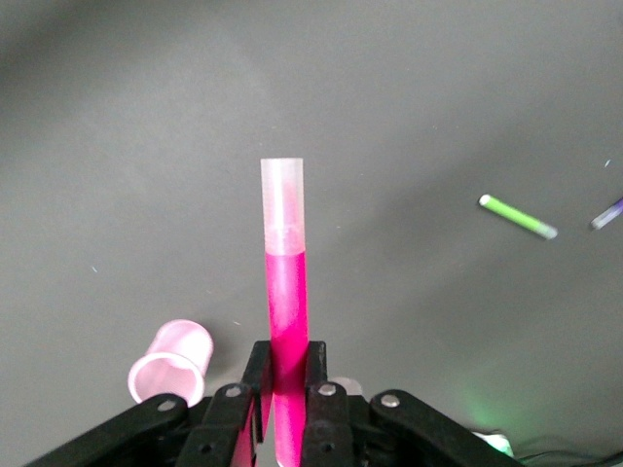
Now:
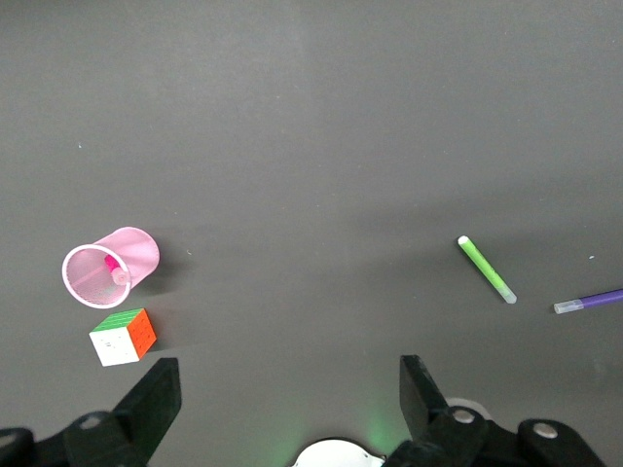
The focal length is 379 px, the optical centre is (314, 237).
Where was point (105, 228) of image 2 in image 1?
[150, 332]
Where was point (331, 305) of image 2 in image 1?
[388, 311]
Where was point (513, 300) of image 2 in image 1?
[553, 233]
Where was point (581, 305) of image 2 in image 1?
[617, 210]
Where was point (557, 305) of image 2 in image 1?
[595, 221]
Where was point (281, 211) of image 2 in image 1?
[307, 246]
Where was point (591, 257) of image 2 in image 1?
[607, 162]
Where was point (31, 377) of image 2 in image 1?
out of view
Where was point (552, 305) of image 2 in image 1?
[590, 222]
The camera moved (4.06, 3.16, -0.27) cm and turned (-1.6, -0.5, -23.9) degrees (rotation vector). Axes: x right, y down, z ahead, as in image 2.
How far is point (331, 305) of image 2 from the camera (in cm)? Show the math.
Match in image 1: (388, 311)
Lens distortion: small
With the camera's turn undone = (388, 311) rotated by (1.6, 0.5, 23.9) degrees = (357, 325)
Disparity in x = 357 - 331 = 26 px
Pixels from centre = 357 - 314 = 43 px
Depth = (focal length × move right - pixels from centre × move ahead) / disparity = (379 × 4.06 - 43 × (-0.27)) / 26 = (1538.74 - (-11.61)) / 26 = 1550.35 / 26 = 59.6 cm
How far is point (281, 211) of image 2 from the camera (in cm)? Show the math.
Match in image 1: (307, 246)
Lens distortion: small
With the camera's turn undone = (307, 246) rotated by (1.6, 0.5, 23.9) degrees = (309, 233)
Disparity in x = 309 - 281 = 28 px
Pixels from centre = 309 - 314 = -5 px
Depth = (focal length × move right - pixels from centre × move ahead) / disparity = (379 × 4.06 - (-5) × (-0.27)) / 28 = (1538.74 - 1.35) / 28 = 1537.39 / 28 = 54.9 cm
